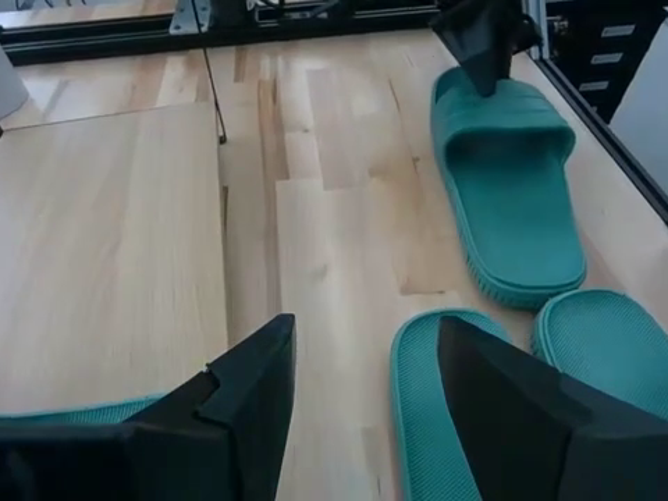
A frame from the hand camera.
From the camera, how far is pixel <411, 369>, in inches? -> About 11.1 in.
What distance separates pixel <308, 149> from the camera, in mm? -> About 461 mm.
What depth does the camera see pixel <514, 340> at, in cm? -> About 32.1 cm.
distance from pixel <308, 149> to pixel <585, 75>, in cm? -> About 51.0 cm.
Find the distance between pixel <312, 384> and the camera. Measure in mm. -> About 305 mm.
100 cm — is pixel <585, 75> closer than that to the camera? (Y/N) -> Y.
